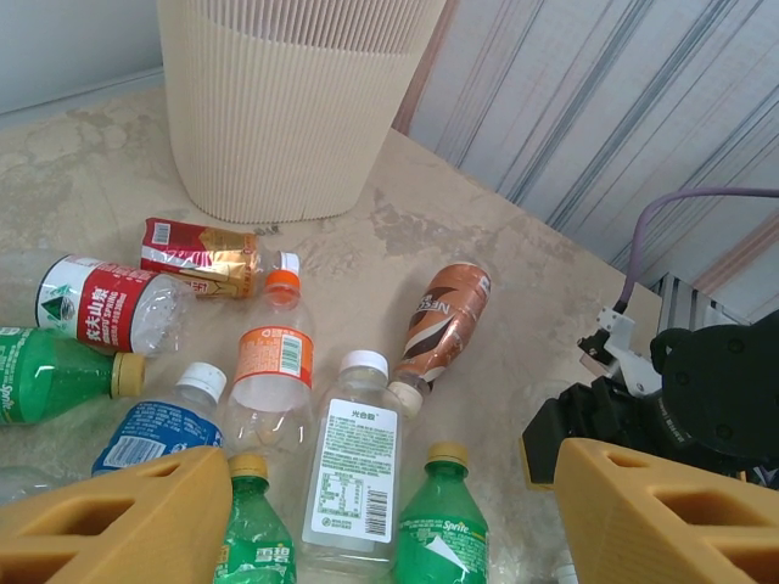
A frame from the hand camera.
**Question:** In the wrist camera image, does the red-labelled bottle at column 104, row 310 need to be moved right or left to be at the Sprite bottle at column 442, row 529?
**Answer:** right

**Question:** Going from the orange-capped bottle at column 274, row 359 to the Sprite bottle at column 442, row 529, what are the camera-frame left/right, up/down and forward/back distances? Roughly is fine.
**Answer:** right by 11cm, down by 10cm, back by 4cm

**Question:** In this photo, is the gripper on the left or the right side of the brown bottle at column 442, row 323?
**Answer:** left

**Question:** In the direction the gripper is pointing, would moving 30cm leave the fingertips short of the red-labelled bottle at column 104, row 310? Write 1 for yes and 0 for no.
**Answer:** 0

